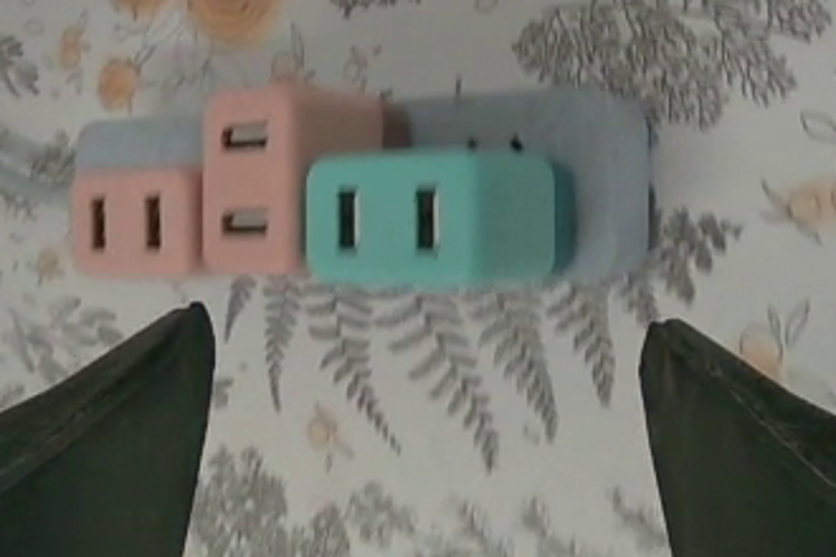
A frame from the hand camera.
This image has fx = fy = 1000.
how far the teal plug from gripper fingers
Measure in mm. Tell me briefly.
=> From the fingertips, the distance to the teal plug comes to 43 mm.
